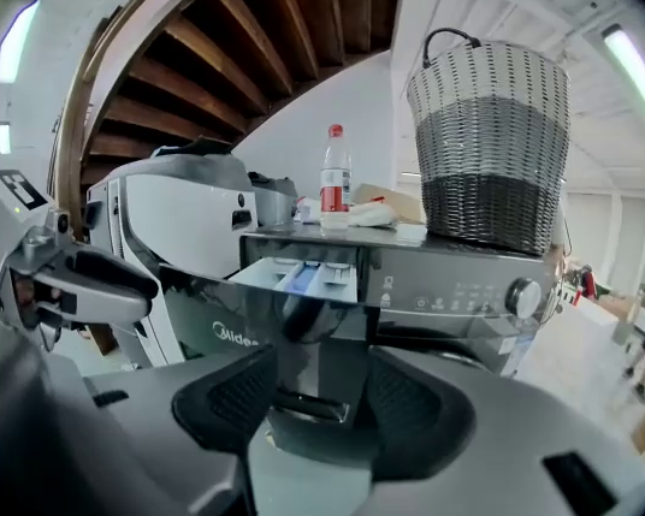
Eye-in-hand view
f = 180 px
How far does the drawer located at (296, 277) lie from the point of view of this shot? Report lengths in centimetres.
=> 25.8
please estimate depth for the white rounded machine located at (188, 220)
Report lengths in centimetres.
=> 42.9
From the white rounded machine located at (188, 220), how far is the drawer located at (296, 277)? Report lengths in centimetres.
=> 40.1
